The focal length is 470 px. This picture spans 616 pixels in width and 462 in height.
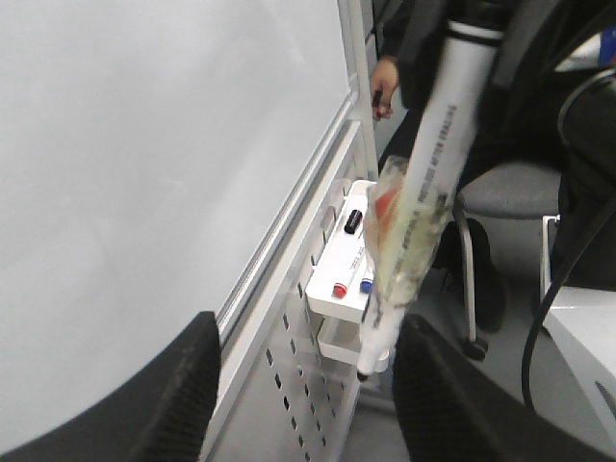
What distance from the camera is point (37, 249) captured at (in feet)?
0.653

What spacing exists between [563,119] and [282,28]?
0.236m

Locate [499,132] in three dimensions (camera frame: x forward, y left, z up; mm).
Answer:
(115, -46, 19)

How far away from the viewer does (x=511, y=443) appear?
0.218 ft

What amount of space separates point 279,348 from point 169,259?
0.699 ft

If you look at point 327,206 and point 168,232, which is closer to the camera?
point 168,232

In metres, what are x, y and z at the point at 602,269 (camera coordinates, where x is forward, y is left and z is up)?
(0.384, -0.235, -0.047)

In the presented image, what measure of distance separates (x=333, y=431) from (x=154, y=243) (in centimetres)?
50.6

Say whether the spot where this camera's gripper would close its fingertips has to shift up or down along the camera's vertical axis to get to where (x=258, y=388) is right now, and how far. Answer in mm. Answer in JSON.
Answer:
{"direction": "down", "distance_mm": 124}

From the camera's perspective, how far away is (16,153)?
186 millimetres

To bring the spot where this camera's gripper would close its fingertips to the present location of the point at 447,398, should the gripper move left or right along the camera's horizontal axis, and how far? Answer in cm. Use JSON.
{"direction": "right", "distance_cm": 2.4}

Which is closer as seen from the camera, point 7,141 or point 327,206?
point 7,141

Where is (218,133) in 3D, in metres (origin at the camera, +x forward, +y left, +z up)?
(0.325, 0.061, 0.054)

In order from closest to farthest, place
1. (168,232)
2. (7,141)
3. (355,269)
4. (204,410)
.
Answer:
(204,410), (7,141), (168,232), (355,269)

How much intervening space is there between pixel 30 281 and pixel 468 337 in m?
1.118

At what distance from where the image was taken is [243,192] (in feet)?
1.178

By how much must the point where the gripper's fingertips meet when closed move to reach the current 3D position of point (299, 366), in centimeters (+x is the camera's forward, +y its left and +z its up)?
(40.0, 0.9, -13.4)

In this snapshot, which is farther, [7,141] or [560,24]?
[7,141]

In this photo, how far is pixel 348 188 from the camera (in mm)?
624

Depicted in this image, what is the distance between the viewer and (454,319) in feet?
4.095

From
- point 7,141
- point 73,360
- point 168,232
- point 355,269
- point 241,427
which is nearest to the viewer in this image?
point 7,141

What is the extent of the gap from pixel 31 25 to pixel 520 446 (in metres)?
0.211

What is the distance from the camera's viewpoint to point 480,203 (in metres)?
1.002

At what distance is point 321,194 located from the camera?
498 millimetres

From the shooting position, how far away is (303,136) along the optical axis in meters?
0.456

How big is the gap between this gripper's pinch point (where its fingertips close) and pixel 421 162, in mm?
55

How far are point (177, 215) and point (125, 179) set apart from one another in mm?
48
